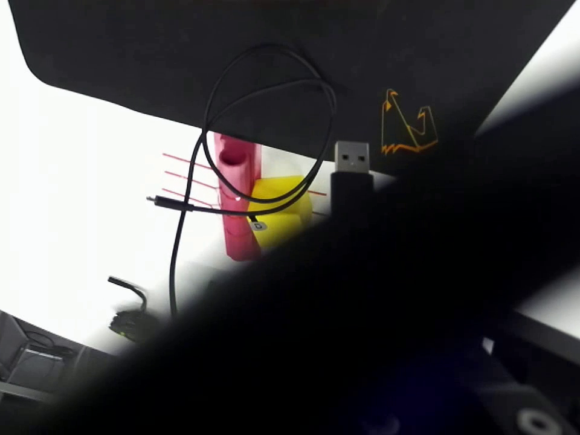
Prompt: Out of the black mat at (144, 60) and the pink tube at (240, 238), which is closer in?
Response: The black mat.

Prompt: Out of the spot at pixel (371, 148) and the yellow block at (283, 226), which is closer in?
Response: The spot at pixel (371, 148).

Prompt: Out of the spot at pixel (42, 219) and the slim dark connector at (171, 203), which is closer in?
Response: The slim dark connector at (171, 203).

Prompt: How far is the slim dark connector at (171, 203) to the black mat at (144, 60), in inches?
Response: 7.0 in.

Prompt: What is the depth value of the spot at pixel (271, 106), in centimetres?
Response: 35.9 cm.

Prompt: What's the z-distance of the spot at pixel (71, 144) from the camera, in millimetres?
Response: 438 mm.

